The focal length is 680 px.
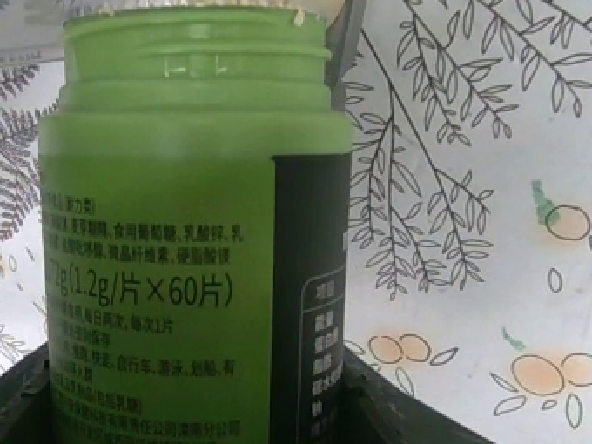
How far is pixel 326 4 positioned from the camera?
134mm

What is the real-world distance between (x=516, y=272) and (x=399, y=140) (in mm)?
40

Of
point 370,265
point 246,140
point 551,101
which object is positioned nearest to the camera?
point 246,140

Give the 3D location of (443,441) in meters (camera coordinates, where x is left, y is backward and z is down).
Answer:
(-0.019, -0.088, 0.028)

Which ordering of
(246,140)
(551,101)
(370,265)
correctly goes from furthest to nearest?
(370,265) → (551,101) → (246,140)

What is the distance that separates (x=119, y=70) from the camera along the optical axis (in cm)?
9.0

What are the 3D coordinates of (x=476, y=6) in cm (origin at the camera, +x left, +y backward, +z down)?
(-3.2, -13.1, -3.9)

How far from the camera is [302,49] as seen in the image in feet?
0.315

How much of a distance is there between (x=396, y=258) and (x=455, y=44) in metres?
0.053

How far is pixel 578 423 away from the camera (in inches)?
6.77

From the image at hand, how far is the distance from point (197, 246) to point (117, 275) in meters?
0.012

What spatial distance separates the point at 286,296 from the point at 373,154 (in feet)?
0.224

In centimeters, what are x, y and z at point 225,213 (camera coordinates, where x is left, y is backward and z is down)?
(0.9, -8.8, -0.1)

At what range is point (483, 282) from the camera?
16.1 centimetres

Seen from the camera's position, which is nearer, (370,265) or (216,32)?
(216,32)

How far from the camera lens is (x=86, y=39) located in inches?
3.62

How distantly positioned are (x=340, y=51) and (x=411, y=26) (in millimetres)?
14

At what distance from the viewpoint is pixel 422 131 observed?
14.7cm

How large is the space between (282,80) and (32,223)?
14.6 centimetres

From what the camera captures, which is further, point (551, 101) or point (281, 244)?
point (551, 101)

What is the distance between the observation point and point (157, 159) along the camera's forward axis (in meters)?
0.086

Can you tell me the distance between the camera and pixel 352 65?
14.5 cm

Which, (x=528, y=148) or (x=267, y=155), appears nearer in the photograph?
(x=267, y=155)
